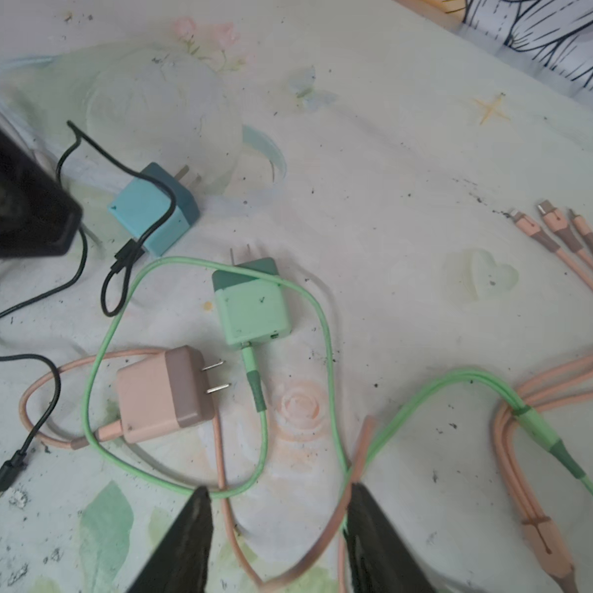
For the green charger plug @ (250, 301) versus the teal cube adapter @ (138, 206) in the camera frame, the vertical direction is down.
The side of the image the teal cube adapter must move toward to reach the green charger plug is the right.
